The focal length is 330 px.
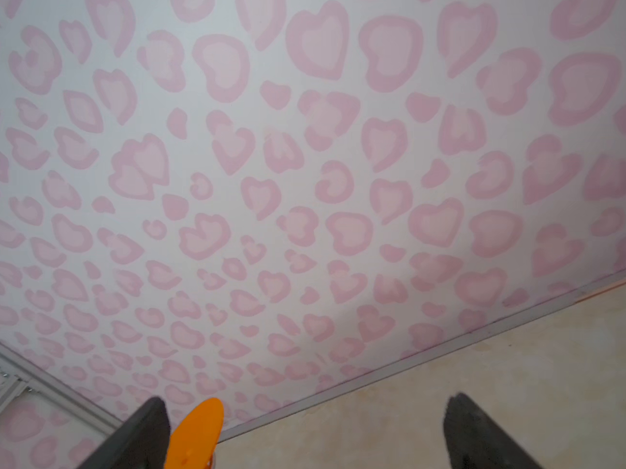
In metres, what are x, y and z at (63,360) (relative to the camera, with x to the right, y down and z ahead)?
(-0.563, 0.266, 0.716)

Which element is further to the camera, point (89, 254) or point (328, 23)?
point (89, 254)

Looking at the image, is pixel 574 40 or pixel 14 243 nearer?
pixel 574 40

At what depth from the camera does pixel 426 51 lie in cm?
35.4

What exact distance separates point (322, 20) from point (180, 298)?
477 mm

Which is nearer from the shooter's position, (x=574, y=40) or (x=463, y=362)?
(x=574, y=40)

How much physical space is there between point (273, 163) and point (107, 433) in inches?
31.86

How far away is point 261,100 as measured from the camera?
0.40 m

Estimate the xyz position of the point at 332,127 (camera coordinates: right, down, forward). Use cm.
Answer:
(2.4, -12.6, 40.6)

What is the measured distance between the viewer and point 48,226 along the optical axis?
1.762ft

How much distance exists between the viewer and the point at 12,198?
516mm

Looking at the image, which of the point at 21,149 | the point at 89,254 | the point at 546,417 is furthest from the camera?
the point at 89,254

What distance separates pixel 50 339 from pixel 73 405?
188 mm

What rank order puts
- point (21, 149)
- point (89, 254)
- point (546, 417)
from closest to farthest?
1. point (546, 417)
2. point (21, 149)
3. point (89, 254)

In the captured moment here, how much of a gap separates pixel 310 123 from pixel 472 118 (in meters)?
0.19

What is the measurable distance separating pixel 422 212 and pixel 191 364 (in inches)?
21.39

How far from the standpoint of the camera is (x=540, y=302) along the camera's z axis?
0.50 meters

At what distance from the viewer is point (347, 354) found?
1.990 ft

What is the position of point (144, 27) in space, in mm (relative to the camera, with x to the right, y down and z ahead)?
(-200, -230, 375)

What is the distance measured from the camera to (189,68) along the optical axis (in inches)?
15.42

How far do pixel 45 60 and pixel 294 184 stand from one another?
1.162 feet

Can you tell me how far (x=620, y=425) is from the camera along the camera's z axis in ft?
1.13

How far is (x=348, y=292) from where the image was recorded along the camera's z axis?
0.53m
